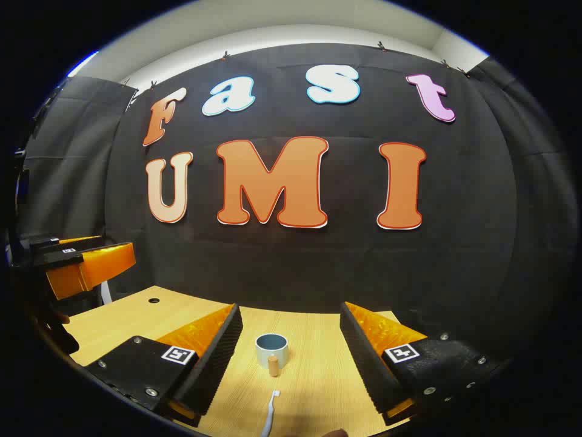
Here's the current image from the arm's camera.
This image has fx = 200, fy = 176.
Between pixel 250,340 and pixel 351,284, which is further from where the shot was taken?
Pixel 351,284
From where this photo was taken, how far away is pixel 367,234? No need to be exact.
552 mm
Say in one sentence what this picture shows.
A fisheye view shows a black and orange gripper reaching over a wooden table with a mug on it, in front of a dark backdrop decorated with big letters.
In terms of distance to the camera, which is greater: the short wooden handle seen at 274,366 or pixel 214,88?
Pixel 214,88
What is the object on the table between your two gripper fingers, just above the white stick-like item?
A mug
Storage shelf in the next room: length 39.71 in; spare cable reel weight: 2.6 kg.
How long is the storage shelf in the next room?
The storage shelf in the next room is 39.71 in long.
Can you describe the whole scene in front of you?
A light wooden table stands in front of a black curtain hung with large colourful letters. A mug and a slim white item sit on the table between two black and orange gripper fingers, and another black and orange device is visible at the left.
